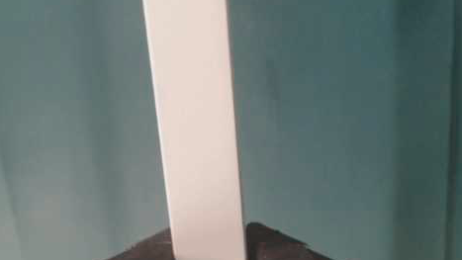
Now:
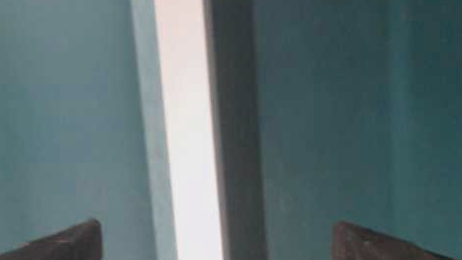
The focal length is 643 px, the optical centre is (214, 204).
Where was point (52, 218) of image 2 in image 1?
[118, 42]
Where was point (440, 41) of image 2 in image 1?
out of view
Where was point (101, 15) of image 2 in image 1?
out of view
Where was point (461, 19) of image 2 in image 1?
out of view
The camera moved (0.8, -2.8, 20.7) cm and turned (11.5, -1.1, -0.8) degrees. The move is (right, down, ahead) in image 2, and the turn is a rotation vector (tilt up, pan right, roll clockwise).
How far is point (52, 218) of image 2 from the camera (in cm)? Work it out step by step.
Match in image 1: (118, 42)
Lens distortion: small
Without the rotation = (118, 42) rotated by (-11.5, 1.1, 0.8) degrees = (135, 173)
Disparity in x = 135 - 52 = 83 px
Pixels from centre = 135 - 214 = -79 px
Depth = (focal length × move right - pixels from centre × move ahead) / disparity = (643 × 0.8 - (-79) × 20.7) / 83 = (514.4 - (-1635.3)) / 83 = 2149.7 / 83 = 25.9 cm
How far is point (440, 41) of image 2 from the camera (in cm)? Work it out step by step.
Match in image 1: out of view, so can't triangulate
Estimated depth ≈ 23.6 cm
